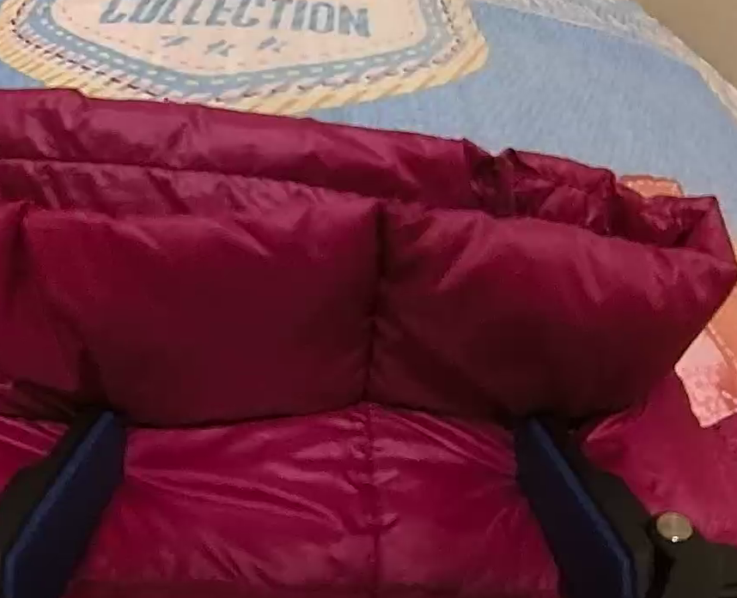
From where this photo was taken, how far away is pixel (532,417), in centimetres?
About 11.5 cm.
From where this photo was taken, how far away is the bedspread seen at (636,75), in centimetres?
About 34.0 cm.
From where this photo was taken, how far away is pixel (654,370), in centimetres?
About 11.1 cm.
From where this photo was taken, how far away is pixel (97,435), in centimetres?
About 9.1 cm.
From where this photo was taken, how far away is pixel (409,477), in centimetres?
About 10.7 cm.
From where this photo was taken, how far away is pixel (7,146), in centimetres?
About 10.3 cm.
